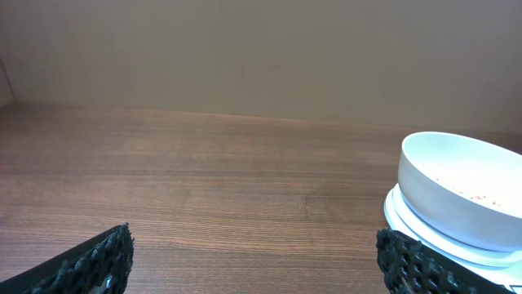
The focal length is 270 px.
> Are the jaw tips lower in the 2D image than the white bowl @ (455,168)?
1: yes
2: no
1
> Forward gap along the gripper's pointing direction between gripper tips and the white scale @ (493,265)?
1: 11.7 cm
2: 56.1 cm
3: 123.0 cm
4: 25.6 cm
1
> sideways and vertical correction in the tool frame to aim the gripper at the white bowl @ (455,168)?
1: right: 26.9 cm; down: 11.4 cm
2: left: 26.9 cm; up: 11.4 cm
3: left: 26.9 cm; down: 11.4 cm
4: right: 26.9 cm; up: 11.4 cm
1
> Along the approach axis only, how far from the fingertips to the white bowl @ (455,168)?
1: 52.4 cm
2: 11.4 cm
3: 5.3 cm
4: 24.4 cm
4
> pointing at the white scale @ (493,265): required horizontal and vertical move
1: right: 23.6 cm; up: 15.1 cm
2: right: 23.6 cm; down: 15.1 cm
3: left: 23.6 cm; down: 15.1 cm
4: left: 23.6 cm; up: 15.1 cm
2
